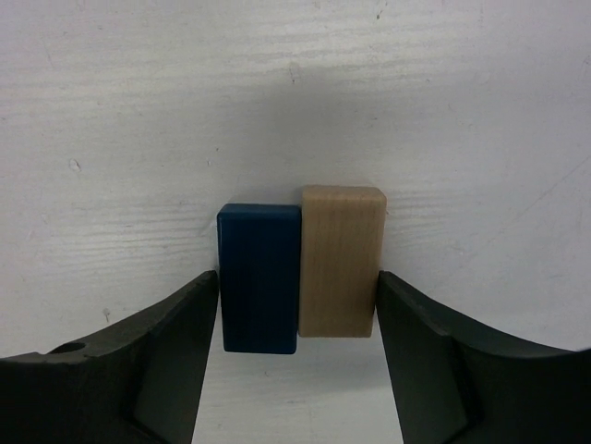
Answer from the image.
[request] Figure out whether the dark blue block at pixel (259, 236) lies left or right of the hand.
Options: left | right
[reply] left
